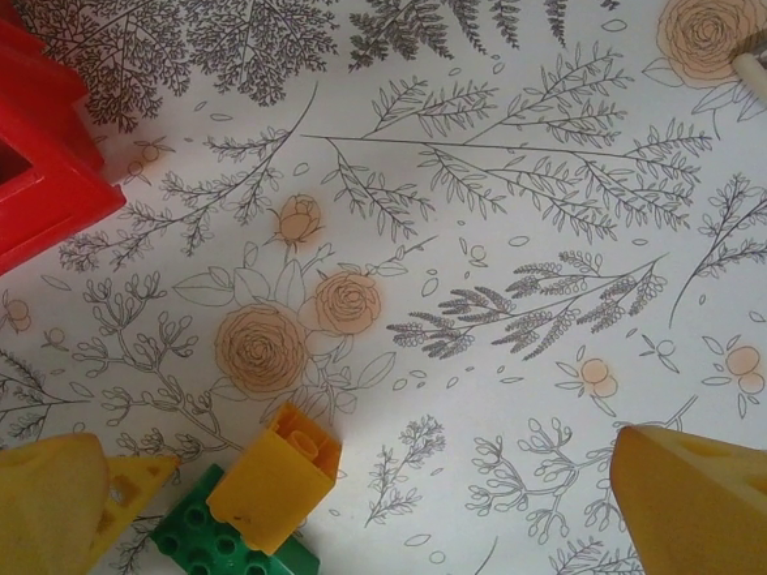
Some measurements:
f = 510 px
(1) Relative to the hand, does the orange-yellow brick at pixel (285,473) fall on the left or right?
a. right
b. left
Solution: b
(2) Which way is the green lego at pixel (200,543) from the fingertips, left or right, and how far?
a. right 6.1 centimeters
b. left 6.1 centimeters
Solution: b
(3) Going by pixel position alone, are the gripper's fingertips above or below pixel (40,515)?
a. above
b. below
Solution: a
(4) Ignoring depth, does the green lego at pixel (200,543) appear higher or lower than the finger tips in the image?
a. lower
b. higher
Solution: a
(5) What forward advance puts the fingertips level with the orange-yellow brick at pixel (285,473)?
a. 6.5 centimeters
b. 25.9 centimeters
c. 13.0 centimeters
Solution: a
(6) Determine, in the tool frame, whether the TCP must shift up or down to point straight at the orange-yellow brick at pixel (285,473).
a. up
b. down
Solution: b
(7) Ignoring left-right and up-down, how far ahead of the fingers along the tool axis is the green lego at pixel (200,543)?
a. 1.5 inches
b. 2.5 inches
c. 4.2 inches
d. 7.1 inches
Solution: b
